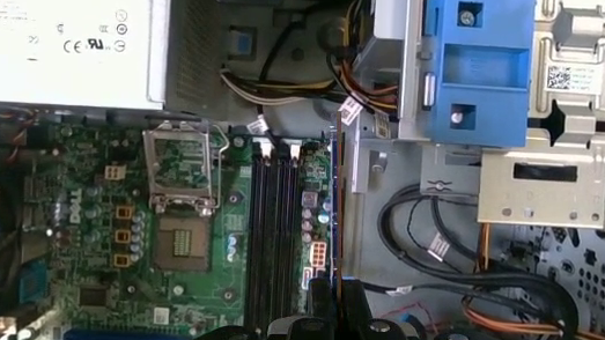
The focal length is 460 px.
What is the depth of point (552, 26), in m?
0.202
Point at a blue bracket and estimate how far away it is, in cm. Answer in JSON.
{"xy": [480, 19], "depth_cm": 19.4}
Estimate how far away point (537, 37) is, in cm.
20.1
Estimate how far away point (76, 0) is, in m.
0.204
